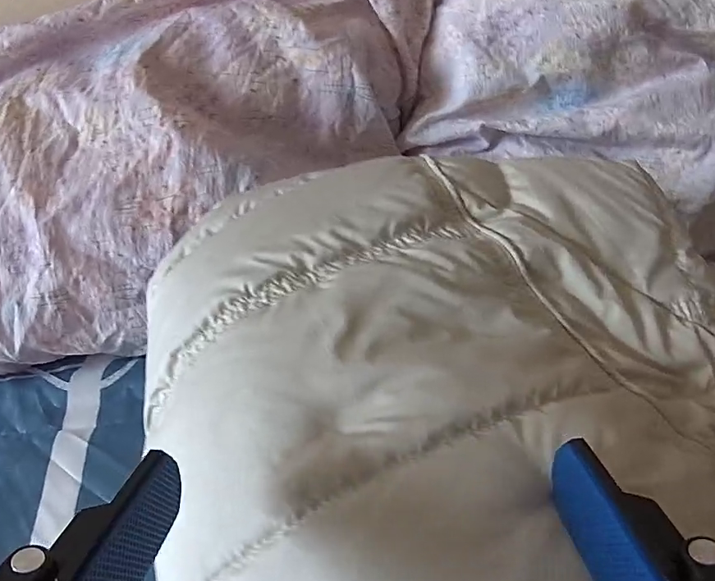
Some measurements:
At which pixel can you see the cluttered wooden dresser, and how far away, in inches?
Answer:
No cluttered wooden dresser in view.
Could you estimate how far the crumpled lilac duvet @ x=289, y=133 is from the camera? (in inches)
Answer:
14.5
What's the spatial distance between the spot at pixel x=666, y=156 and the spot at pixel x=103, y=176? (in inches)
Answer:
17.6
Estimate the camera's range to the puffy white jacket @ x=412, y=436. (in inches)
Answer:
5.3
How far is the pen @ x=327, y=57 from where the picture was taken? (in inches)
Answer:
Not in frame.
